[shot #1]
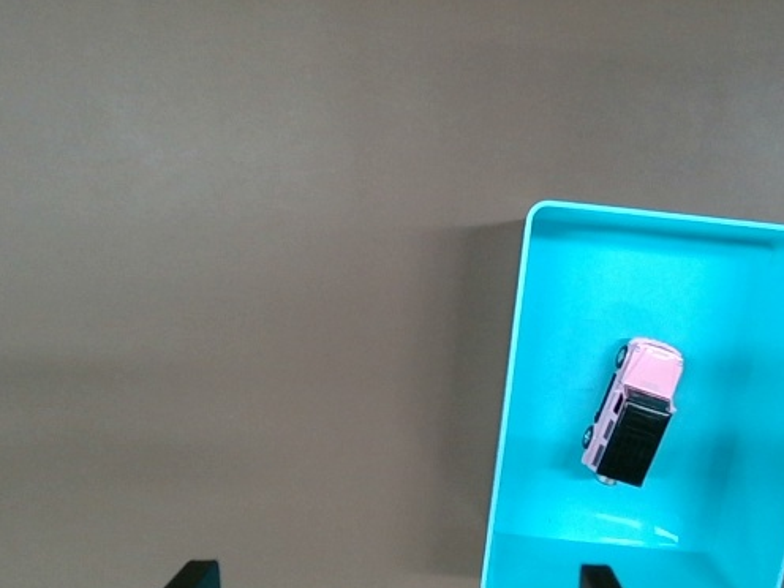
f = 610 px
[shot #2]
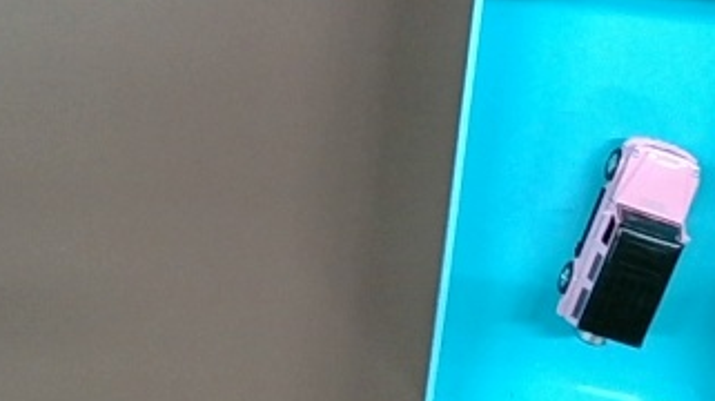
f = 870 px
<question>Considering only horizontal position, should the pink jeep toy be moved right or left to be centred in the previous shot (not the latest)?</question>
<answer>Left</answer>
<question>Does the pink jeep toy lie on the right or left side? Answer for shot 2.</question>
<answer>Right</answer>
